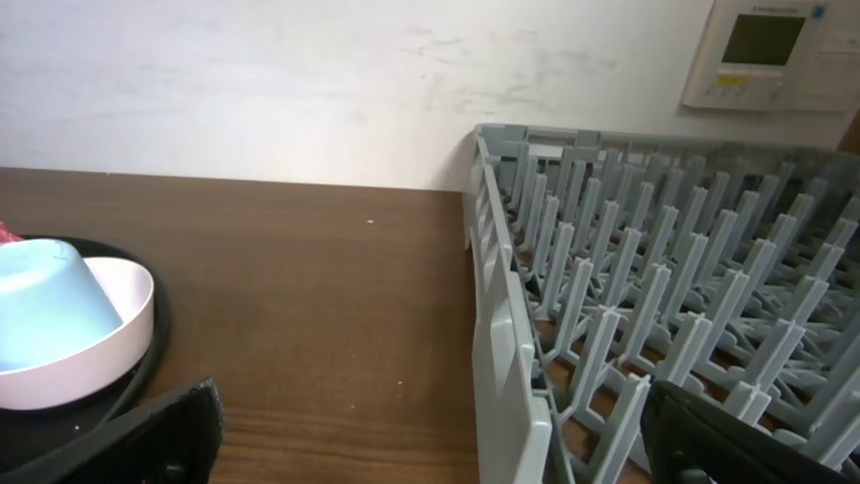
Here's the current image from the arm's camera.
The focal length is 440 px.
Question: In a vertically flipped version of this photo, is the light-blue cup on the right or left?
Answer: Left

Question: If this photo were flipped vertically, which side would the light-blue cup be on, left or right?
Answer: Left

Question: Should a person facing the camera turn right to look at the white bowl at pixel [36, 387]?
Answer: Yes

